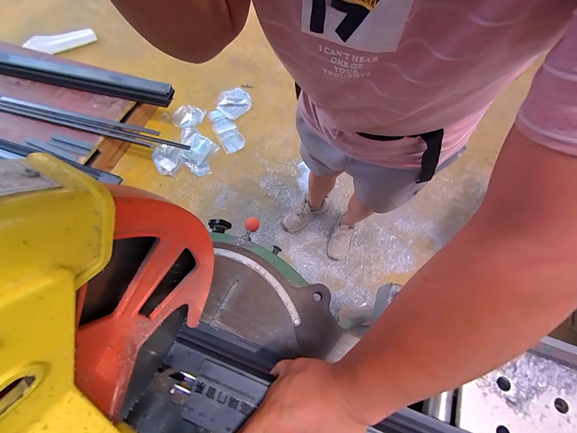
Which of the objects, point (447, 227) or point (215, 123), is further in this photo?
point (215, 123)

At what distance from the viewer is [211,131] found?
1.564m

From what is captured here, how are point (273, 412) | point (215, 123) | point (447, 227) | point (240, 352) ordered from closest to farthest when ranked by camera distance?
1. point (273, 412)
2. point (240, 352)
3. point (447, 227)
4. point (215, 123)

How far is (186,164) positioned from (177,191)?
169 millimetres

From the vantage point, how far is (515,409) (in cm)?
38.7

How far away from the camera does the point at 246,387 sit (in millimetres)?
295

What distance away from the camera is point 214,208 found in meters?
1.366

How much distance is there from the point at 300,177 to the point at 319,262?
0.492 m

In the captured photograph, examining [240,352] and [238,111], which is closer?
[240,352]

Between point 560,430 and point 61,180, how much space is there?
648mm

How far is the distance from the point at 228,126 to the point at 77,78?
31.22 inches

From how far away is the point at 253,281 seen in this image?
45.2cm

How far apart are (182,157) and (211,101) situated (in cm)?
47.8

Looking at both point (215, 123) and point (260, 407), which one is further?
point (215, 123)

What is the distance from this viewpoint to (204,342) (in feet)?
1.345

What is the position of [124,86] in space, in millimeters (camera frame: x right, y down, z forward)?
(-916, -724, 1405)

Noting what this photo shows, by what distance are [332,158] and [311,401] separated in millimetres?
513

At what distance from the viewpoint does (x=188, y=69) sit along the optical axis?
1.709m

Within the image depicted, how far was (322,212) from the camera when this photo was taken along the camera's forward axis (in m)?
1.350

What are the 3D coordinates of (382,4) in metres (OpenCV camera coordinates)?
(0.070, -0.158, 0.190)

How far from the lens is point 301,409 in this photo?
0.259 metres

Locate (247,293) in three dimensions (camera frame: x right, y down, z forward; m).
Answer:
(-0.073, 0.135, 0.447)

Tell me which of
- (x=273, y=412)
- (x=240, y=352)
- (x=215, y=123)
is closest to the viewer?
(x=273, y=412)
